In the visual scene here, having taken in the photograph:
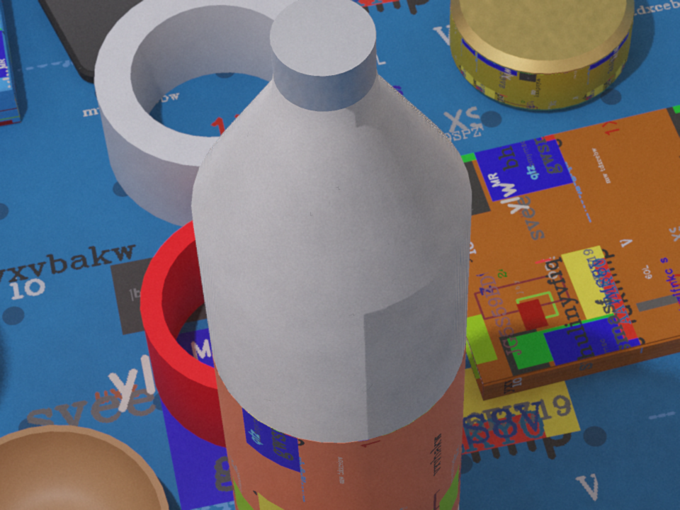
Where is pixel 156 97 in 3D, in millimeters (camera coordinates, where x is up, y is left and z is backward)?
(74, 86, -969)

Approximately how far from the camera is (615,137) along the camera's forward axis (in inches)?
36.86

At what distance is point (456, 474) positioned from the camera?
76.8 centimetres

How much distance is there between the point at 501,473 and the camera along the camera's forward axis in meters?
0.855

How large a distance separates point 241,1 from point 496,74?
0.397 feet

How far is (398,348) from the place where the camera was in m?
0.649

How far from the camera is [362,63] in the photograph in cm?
57.9

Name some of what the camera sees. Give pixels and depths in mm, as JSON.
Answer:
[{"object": "bottle", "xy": [336, 280], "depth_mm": 619}]

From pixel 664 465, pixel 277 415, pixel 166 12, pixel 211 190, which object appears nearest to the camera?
pixel 211 190

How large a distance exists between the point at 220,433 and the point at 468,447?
0.103 meters

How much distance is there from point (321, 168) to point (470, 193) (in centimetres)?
6.6

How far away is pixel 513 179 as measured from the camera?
0.924m

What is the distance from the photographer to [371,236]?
0.614 metres

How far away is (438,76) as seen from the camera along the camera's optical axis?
0.976 m

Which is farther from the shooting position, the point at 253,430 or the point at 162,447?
the point at 162,447

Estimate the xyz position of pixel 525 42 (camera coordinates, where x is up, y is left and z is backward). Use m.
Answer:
(0.096, -0.084, -0.940)

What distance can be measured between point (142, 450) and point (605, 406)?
195mm

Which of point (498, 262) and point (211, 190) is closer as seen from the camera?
point (211, 190)
